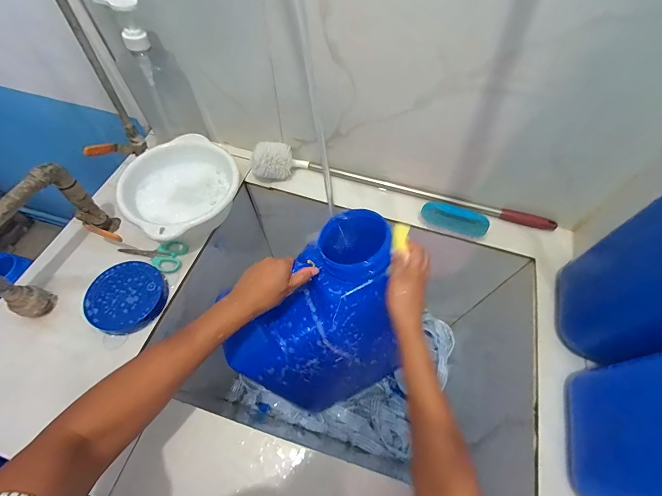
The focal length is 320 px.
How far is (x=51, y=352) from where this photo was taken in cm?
51.5

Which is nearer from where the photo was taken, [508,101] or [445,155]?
[508,101]

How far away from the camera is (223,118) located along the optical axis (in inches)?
27.22

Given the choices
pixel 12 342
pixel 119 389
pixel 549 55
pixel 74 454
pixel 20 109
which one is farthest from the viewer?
pixel 20 109

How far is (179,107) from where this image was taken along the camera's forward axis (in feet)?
2.100

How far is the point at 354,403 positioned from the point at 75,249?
2.196 feet

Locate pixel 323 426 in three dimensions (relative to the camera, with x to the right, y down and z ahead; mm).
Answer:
(-19, 425, 774)

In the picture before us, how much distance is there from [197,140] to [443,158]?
0.465m

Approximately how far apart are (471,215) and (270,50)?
1.461 feet

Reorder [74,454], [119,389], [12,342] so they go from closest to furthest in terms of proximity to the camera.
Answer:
[74,454] → [119,389] → [12,342]

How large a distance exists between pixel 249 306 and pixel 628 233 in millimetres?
503

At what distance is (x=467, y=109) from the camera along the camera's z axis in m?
0.500

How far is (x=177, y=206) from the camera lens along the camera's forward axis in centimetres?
59.8

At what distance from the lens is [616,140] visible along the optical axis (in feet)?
1.699

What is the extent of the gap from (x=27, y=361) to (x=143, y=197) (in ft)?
1.018

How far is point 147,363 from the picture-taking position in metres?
0.353

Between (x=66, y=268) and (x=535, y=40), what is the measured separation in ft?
2.573

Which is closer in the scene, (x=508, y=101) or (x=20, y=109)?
(x=508, y=101)

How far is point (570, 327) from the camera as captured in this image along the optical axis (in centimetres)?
49.6

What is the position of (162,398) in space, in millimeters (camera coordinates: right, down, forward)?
(-185, 165, 356)

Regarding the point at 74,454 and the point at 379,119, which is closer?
the point at 74,454

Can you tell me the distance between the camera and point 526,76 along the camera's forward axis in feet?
1.416

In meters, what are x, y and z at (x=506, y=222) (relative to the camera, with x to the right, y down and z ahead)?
(0.343, -0.050, 0.634)
